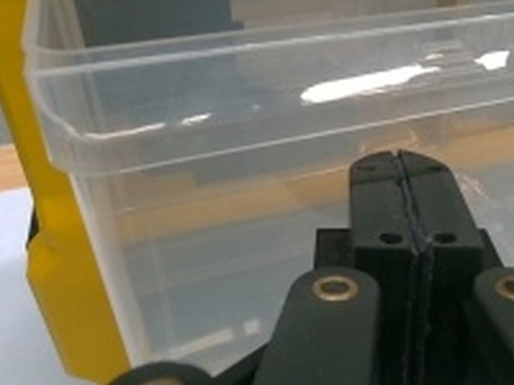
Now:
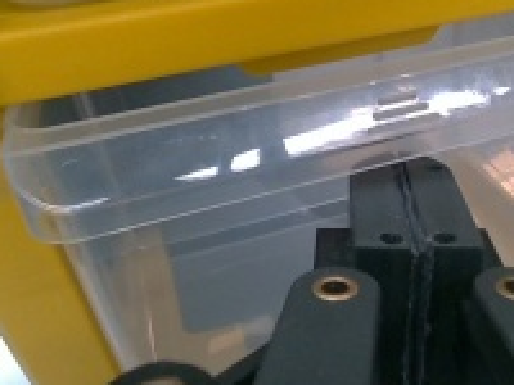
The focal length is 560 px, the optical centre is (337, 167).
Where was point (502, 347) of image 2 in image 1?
on the gripper
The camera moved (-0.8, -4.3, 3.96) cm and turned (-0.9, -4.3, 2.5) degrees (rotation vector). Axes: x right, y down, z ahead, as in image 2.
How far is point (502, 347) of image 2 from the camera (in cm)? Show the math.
Match in image 1: it moves with the camera, so can't triangulate
Depth ≈ 6.5 cm
